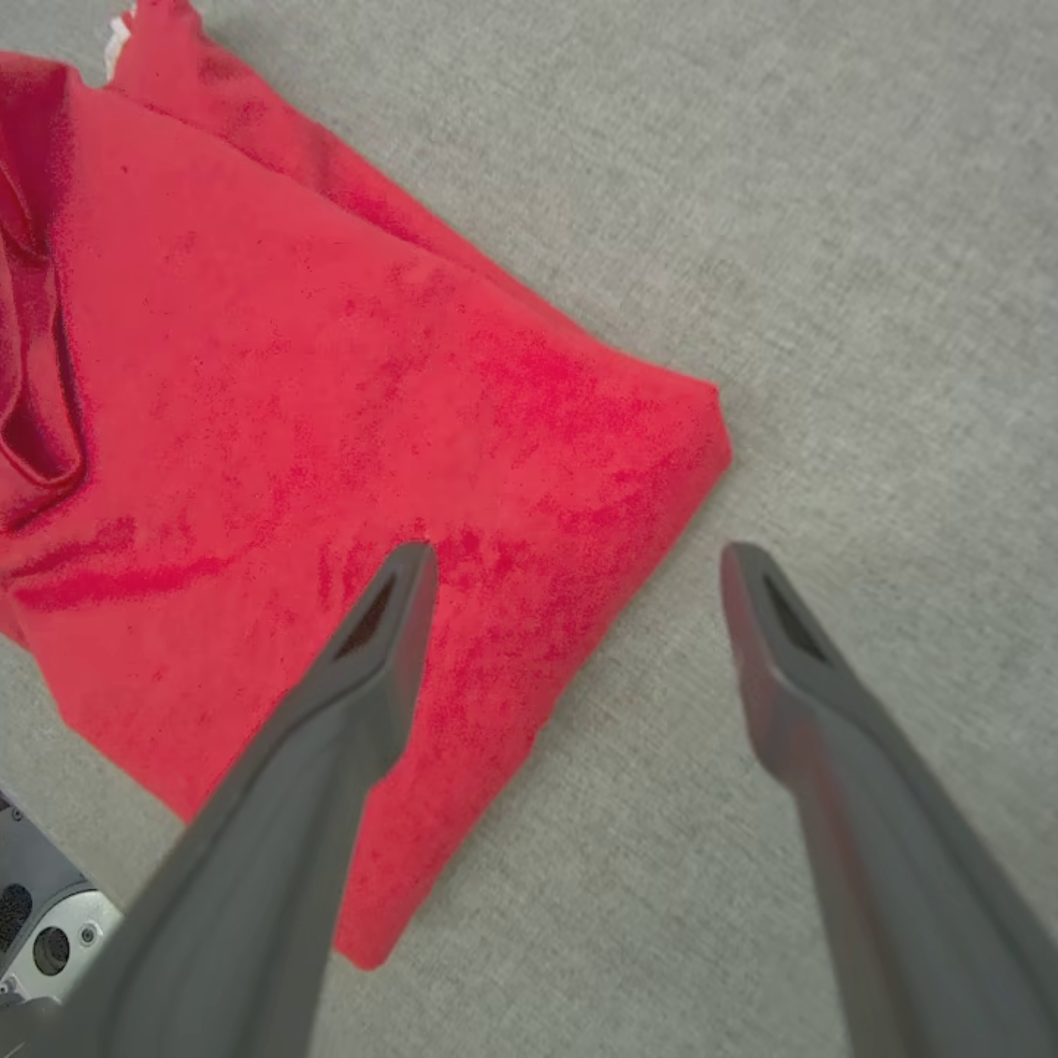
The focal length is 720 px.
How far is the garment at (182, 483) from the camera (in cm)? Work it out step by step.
Real span ≈ 15.4 cm
Edge pixels: (42, 675), (400, 188)
Span in pixels = sqrt((400 - 42)^2 + (675 - 188)^2) = 604 px
Depth = focal length * real span / span in pixels = 720 * 15.4 / 604 = 18.4 cm
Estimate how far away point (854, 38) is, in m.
0.19
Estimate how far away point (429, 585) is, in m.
0.10
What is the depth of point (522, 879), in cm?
17.6
